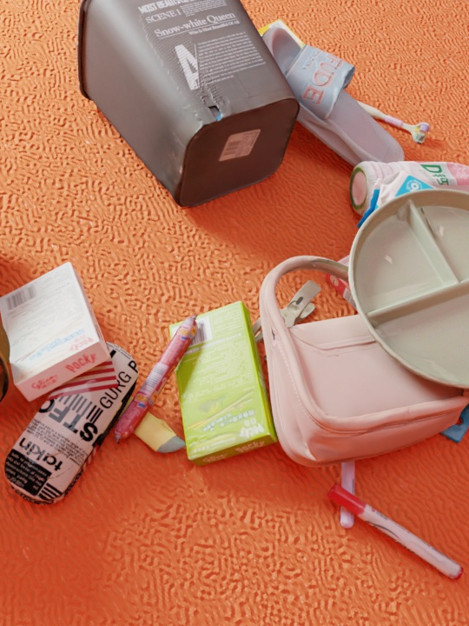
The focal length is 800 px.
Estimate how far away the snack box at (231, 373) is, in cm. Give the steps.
Opposite edges: (203, 312), (233, 455)
Actual size ≈ 14.7 cm
Apparent size = √((233 − 203)² + (455 − 312)²) = 146 px
Distance = focal length × actual size ÷ apparent size = 800 × 14.7 ÷ 146 = 80.5 cm
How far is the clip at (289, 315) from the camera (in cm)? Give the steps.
Opposite edges: (253, 339), (321, 289)
Actual size ≈ 9.2 cm
Apparent size = √((321 − 253)² + (339 − 289)²) = 84 px
Distance = focal length × actual size ÷ apparent size = 800 × 9.2 ÷ 84 = 87.6 cm
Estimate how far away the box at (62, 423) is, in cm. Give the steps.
Opposite edges: (124, 349), (21, 496)
Actual size ≈ 17.1 cm
Apparent size = √((124 − 21)² + (496 − 349)²) = 179 px
Distance = focal length × actual size ÷ apparent size = 800 × 17.1 ÷ 179 = 76.4 cm
